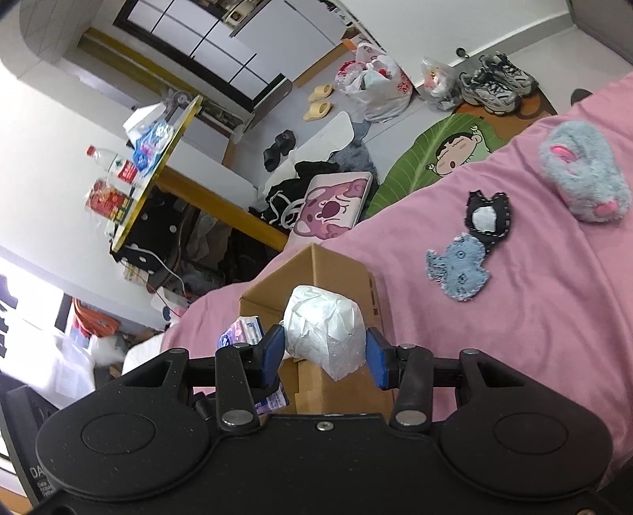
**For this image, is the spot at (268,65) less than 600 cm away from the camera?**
yes

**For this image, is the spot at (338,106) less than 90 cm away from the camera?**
no

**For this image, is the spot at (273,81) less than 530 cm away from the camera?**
yes

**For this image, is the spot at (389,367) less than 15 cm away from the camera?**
yes

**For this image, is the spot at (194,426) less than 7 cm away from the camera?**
yes

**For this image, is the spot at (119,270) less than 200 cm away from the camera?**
yes

